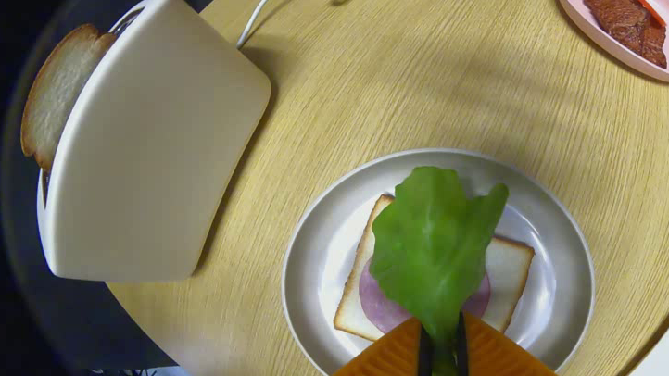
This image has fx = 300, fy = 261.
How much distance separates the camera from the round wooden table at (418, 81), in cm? The depth is 23.1 cm.
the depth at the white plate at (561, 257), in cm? Depth: 14.8 cm.
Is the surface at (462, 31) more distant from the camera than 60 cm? No
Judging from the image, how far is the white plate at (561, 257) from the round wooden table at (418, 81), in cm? Estimated: 19.1 cm.
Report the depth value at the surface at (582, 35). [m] The camera is 0.188 m from the surface at (582, 35).
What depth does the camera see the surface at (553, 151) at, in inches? The camera is 7.0 in from the surface at (553, 151).
